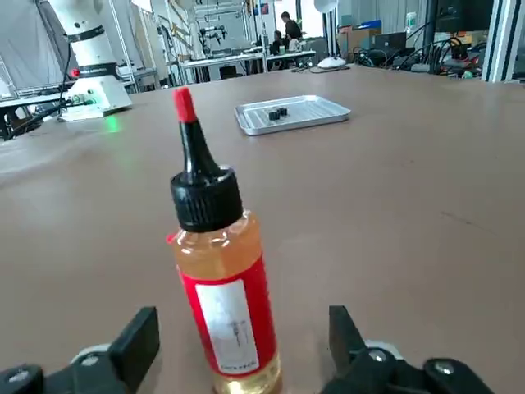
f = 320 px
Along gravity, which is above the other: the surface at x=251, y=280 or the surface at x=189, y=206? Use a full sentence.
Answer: The one that's higher is the surface at x=189, y=206.
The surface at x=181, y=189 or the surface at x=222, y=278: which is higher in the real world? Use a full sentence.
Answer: The one that's higher is the surface at x=181, y=189.
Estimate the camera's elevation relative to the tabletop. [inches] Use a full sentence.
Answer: The camera is 5.5 inches above the tabletop.
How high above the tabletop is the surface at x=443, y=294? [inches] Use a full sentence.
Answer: The surface at x=443, y=294 is 0.0 inches above the tabletop.
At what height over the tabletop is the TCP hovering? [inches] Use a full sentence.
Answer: The fingertips are 0.9 inches off the tabletop.
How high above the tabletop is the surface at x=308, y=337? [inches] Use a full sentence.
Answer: Measured up from the tabletop, the surface at x=308, y=337 is at 0.0 inches.
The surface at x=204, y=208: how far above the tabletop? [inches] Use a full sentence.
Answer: Measured up from the tabletop, the surface at x=204, y=208 is at 3.8 inches.
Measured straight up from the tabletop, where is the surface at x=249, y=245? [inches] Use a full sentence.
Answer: The surface at x=249, y=245 is 3.1 inches above the tabletop.
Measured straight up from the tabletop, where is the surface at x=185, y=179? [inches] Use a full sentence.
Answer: Relative to the tabletop, the height of the surface at x=185, y=179 is 4.1 inches.
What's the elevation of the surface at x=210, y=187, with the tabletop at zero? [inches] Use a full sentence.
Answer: Measured up from the tabletop, the surface at x=210, y=187 is at 4.0 inches.
